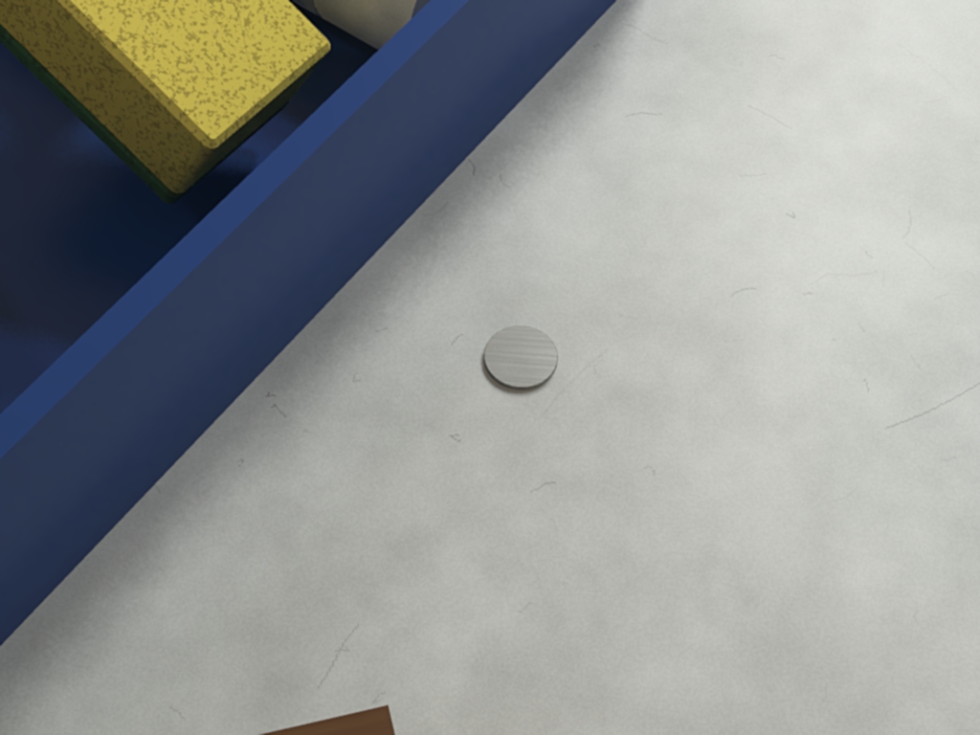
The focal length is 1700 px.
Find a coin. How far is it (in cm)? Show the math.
Location: (521, 358)
Opposite edges: (484, 357), (557, 357)
Apparent span = 557 − 484 = 73 px
Actual span ≈ 2.3 cm
Depth = focal length × actual span ÷ apparent span = 1700 × 2.3 ÷ 73 = 53.6 cm
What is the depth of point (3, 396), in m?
0.52
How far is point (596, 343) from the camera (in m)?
0.54
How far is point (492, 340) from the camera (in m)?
0.53
